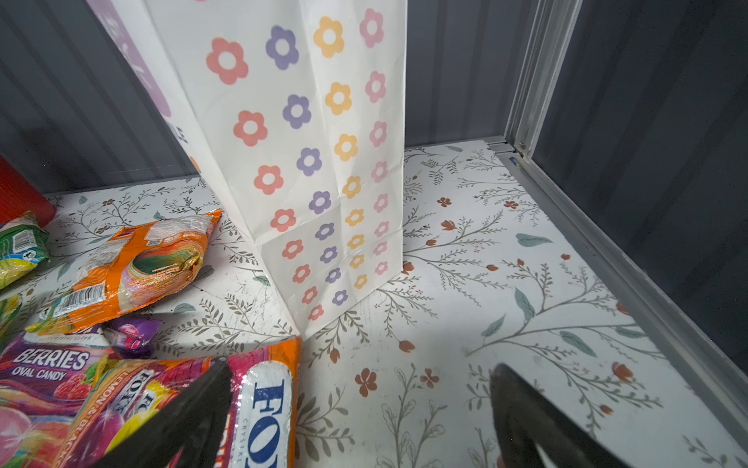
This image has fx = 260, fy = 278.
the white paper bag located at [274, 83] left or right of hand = left
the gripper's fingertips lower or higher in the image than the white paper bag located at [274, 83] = lower
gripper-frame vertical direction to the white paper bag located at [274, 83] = up
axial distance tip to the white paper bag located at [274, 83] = 6.9 centimetres
